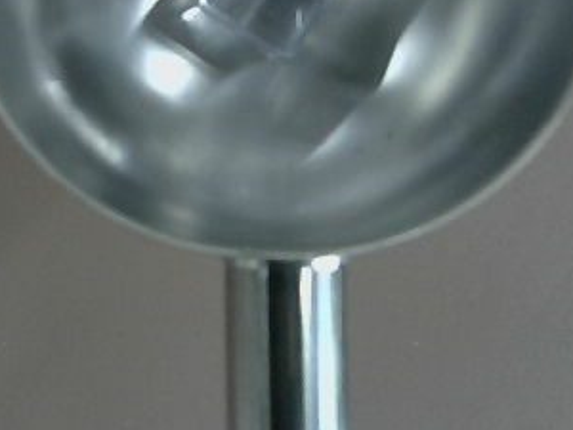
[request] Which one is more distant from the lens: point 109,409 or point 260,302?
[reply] Point 109,409.
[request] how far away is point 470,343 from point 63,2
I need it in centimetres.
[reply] 21.9 centimeters.
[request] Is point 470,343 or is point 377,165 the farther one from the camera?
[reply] Point 470,343.
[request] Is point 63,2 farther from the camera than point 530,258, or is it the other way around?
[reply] Point 530,258.
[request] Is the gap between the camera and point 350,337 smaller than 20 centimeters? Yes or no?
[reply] No.
